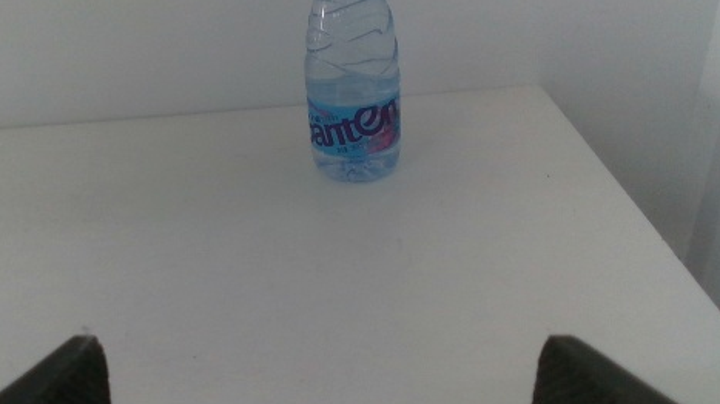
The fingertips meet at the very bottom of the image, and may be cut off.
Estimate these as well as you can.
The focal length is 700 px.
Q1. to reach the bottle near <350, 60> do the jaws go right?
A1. yes

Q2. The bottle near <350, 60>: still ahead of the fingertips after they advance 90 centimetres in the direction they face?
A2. no

